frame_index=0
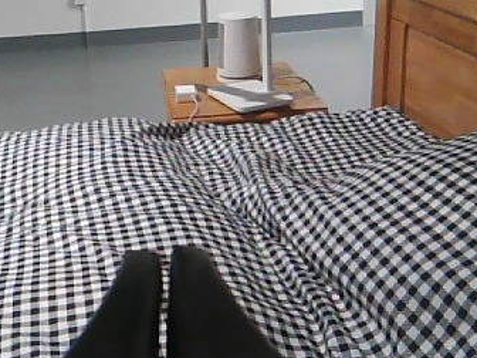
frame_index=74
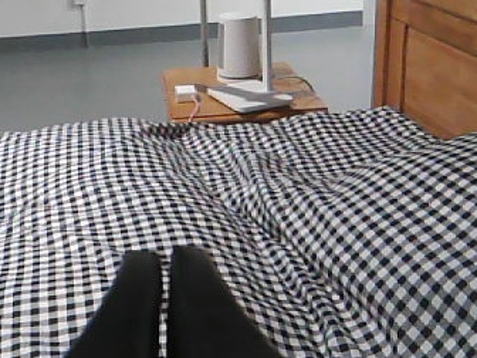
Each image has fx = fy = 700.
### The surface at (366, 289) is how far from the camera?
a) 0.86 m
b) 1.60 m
a

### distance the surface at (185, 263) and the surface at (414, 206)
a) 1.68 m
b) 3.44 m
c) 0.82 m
c

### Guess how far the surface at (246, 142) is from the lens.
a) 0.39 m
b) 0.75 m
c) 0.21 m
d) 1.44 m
d

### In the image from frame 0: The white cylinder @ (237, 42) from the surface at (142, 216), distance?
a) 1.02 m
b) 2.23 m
a

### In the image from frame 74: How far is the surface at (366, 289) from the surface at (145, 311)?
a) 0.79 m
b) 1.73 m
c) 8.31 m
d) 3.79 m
a

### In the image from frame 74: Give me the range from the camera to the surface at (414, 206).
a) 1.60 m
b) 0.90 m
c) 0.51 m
b

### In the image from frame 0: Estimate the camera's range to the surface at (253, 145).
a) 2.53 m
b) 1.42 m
b

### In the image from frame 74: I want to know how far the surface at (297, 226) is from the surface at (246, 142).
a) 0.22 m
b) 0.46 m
b

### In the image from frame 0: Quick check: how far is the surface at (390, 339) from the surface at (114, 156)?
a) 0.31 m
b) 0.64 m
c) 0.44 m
b

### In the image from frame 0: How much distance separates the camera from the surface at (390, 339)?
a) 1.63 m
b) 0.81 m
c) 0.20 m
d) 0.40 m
b

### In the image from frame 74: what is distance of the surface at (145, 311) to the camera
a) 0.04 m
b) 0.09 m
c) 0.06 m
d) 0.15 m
b

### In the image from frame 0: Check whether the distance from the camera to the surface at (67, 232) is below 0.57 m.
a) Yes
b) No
b

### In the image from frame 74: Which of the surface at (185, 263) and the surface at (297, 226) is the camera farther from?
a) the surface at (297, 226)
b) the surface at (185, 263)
a

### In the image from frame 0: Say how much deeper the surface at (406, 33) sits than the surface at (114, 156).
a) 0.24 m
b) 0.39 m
a

